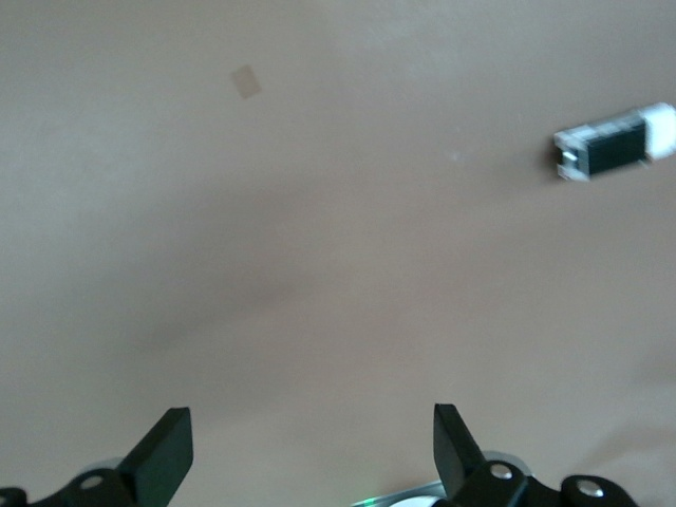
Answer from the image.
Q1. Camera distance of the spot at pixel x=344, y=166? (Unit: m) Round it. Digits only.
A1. 0.47

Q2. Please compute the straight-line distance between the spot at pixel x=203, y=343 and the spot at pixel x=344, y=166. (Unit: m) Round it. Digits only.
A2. 0.30

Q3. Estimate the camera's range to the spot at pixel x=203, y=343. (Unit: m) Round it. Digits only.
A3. 0.55

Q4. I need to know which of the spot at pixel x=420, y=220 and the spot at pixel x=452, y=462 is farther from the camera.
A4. spot at pixel x=420, y=220

